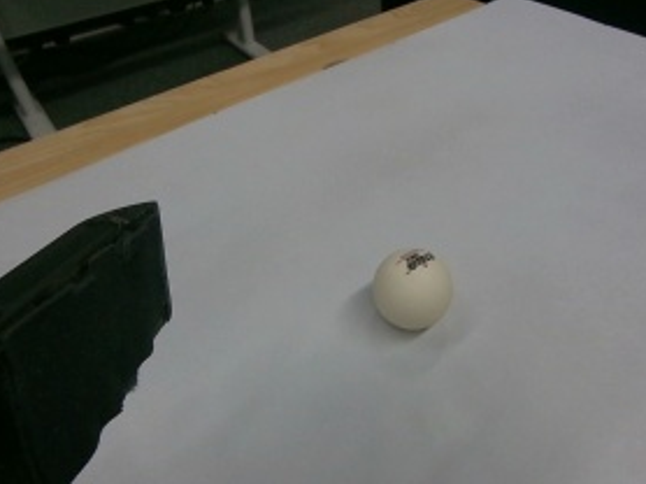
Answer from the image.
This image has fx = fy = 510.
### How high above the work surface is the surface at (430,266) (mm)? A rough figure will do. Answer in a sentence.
Its height is 38 mm.

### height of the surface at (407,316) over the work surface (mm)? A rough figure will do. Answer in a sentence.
It's 22 mm up.

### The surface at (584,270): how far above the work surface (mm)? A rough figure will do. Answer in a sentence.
Its height is 0 mm.

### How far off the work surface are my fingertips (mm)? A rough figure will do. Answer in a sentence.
I'd estimate 139 mm.

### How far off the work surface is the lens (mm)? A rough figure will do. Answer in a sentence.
It's 221 mm up.

